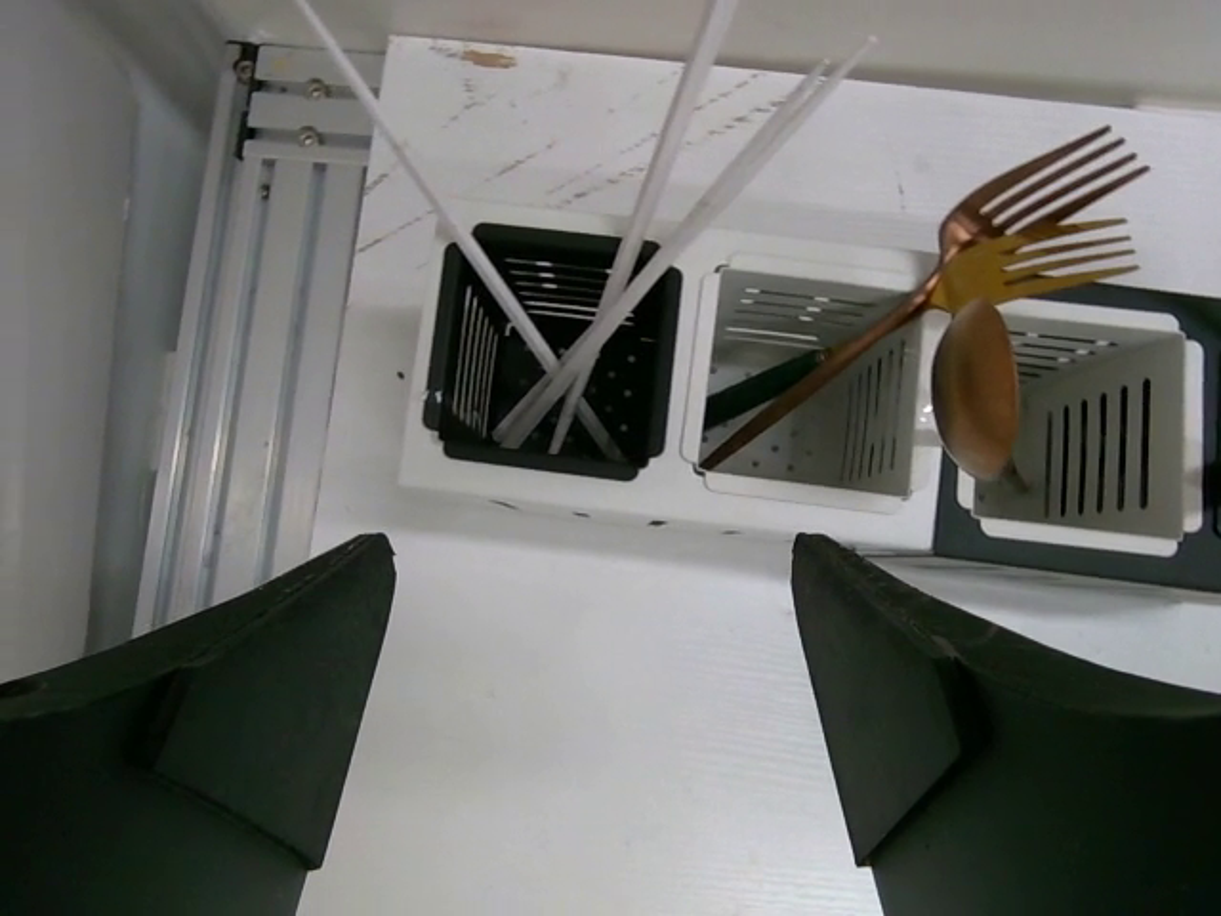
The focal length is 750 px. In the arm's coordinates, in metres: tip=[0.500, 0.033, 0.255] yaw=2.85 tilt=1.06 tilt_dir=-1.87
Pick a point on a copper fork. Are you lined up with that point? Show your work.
Copper fork: pixel (1050, 189)
Spot straight below the gripper: (600, 580)
Gap right in the image: about 0.149 m
Gap up in the image: about 0.120 m
Image right, in the arm's axes = (cos(yaw), sin(yaw)) = (cos(2.85), sin(2.85)) = (-0.958, 0.287)
Image up, in the arm's axes = (-sin(yaw), cos(yaw)) = (-0.287, -0.958)
Move = gap right * image right + gap up * image up = 0.149 * (-0.958, 0.287) + 0.120 * (-0.287, -0.958) = (-0.177, -0.072) m
New position = tip + move = (0.500, 0.033) + (-0.177, -0.072) = (0.323, -0.039) m
Length of the move = sqrt((-0.177)^2 + (-0.072)^2) = 0.191 m
Lined up (within 0.02 m)? 0.191 >= 0.02, so no
